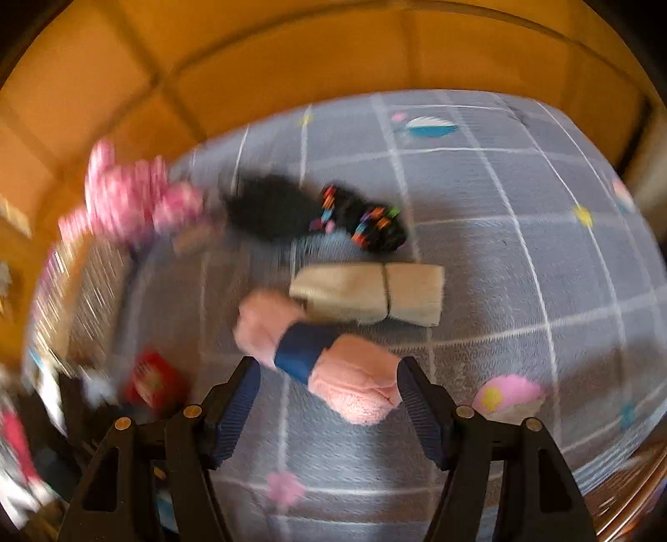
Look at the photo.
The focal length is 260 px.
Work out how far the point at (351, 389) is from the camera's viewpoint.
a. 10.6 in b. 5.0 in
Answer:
b.
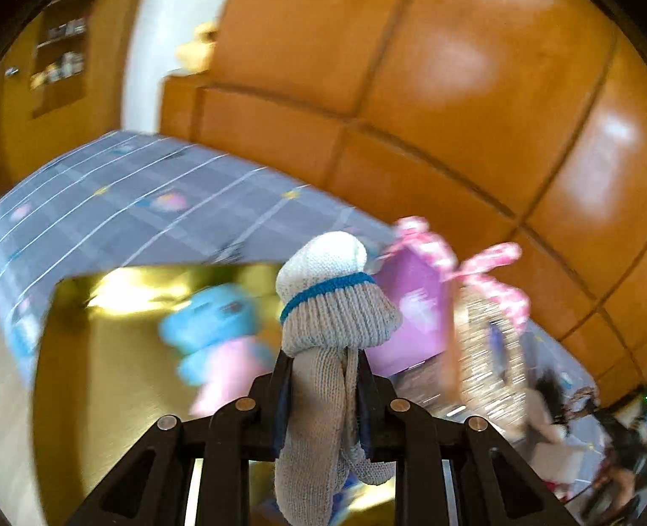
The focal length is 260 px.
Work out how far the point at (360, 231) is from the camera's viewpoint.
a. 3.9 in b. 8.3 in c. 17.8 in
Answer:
c.
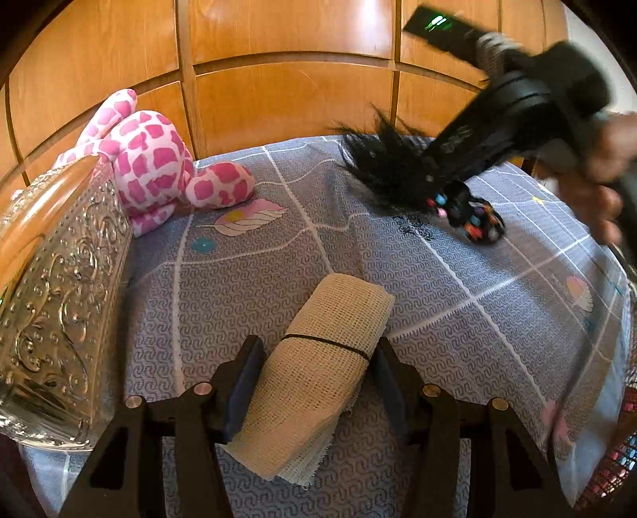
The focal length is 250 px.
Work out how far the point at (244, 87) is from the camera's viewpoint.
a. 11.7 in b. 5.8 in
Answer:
a.
